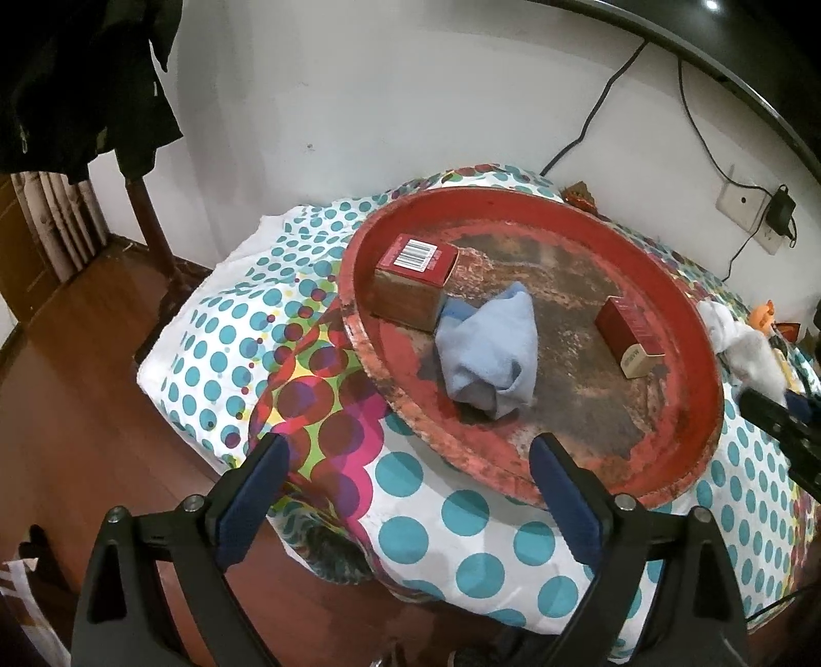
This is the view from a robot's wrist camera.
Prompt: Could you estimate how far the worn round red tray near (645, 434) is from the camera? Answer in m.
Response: 0.171 metres

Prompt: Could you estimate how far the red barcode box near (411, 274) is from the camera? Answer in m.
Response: 0.184 metres

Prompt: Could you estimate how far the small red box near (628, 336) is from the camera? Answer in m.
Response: 0.197 metres

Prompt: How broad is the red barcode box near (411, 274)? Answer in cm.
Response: 4.3 centimetres

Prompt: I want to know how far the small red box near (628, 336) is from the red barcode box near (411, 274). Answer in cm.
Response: 16.8 centimetres

